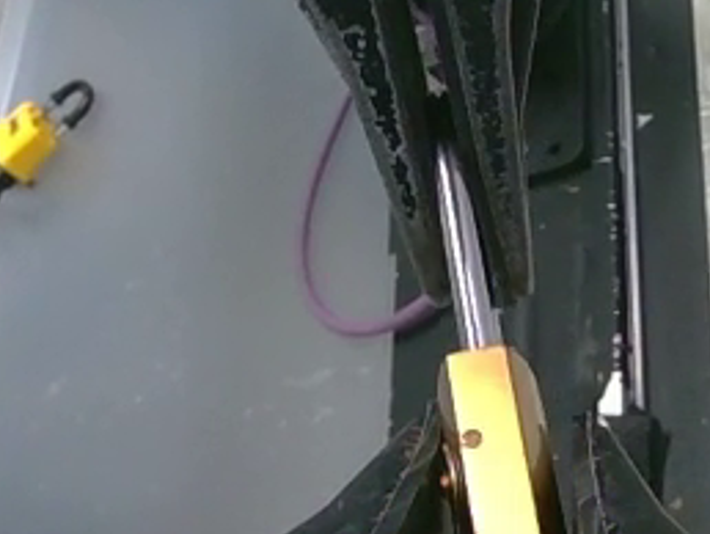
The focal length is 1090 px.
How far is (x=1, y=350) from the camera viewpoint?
74.0cm

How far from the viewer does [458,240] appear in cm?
14.1

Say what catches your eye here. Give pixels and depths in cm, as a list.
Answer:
- small brass padlock (499, 461): 11.8 cm

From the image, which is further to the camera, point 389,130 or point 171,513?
point 171,513

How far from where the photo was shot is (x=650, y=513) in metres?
0.10

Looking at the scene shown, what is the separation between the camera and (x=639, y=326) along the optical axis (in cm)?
44.5

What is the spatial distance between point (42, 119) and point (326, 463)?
0.39 m

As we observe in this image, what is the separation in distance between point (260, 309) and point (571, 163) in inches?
7.60

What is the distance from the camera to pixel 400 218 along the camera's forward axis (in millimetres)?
150

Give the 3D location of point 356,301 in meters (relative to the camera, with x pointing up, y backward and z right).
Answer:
(-0.017, -0.548, 0.002)

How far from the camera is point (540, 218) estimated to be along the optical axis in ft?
1.63

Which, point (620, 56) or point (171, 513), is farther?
point (171, 513)

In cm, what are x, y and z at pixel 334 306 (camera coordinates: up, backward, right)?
(-2.0, -55.8, -0.9)

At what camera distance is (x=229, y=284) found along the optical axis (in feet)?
2.02

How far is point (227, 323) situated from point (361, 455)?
0.14m

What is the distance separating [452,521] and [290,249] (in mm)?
476

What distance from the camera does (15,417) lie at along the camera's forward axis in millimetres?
701
